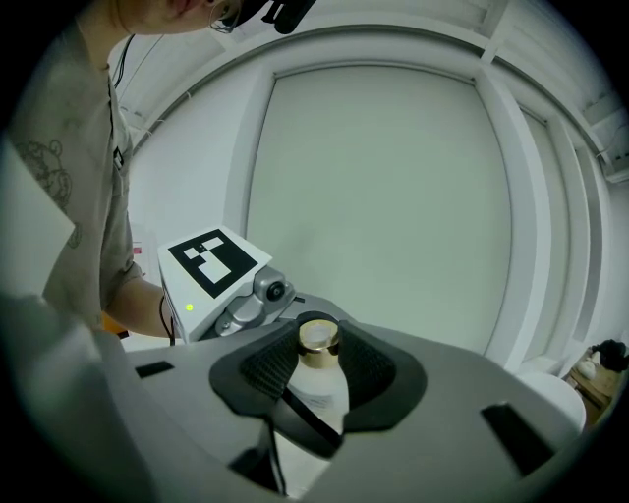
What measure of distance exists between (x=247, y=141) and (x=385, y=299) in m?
1.099

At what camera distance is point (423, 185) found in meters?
0.571

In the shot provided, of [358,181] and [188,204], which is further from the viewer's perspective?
[188,204]

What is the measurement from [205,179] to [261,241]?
1.604 feet

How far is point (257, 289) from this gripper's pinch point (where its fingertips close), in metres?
0.053

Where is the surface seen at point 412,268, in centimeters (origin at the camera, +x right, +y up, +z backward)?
(43.0, -8.8, -60.1)

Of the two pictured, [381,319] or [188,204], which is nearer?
[381,319]

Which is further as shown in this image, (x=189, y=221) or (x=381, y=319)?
(x=189, y=221)

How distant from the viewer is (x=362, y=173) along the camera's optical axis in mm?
630

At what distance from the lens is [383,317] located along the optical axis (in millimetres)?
634

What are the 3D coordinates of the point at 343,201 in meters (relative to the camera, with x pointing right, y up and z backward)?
(0.121, 0.217, -0.654)

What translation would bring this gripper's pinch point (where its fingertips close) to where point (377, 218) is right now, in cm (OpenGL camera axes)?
(27.7, 18.9, -51.8)

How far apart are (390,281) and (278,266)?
540 mm

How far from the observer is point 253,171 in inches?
30.20

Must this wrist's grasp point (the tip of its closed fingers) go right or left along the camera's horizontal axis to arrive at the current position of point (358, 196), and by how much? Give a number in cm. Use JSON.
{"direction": "right", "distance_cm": 19.3}

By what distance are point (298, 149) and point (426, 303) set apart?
1003 millimetres

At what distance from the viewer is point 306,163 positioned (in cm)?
68.7

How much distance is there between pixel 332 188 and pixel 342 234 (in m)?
0.223

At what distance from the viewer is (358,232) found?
645mm

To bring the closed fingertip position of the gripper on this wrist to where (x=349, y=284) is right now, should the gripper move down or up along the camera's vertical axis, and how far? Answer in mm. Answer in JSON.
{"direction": "down", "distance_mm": 108}

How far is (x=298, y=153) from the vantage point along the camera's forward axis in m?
0.696

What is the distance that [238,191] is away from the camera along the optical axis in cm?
69.9

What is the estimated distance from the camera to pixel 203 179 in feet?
2.216

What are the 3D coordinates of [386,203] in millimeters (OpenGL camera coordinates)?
(311, 203, -613)

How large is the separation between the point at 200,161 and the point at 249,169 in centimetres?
34.4
